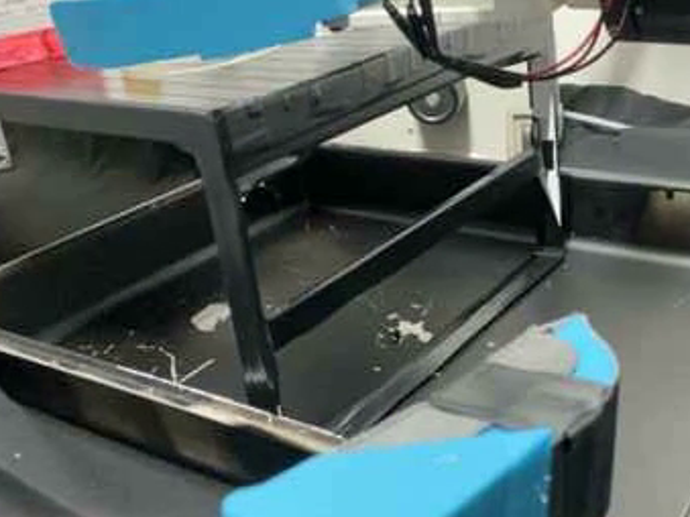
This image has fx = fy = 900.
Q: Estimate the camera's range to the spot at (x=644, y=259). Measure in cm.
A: 49.7
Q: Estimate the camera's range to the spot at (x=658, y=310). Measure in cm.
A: 44.4
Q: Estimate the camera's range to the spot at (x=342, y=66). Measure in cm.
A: 34.2
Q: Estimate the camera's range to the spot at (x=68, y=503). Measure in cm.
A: 35.5
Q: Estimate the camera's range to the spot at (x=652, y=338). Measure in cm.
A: 42.1
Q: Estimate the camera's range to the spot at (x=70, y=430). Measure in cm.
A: 41.6
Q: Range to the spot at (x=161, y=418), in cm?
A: 36.6
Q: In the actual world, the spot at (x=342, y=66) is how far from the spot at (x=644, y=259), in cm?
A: 24.1
